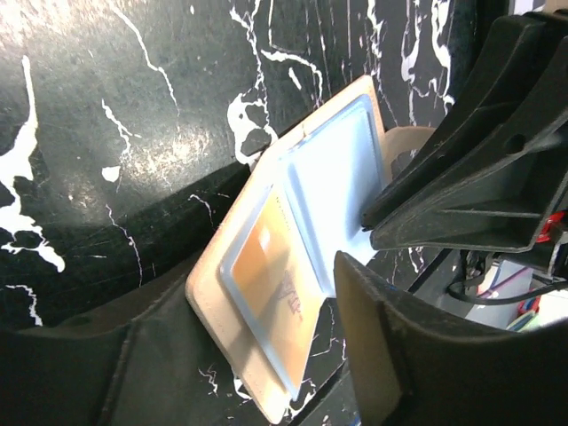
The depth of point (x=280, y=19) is 5.8 in.
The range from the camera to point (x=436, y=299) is 14.2 in.
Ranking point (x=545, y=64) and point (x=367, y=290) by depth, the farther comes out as point (x=545, y=64).
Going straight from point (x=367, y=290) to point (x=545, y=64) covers 5.5 in.
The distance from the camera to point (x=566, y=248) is 14.3 in.
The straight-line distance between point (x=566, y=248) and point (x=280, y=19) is 15.4 in.
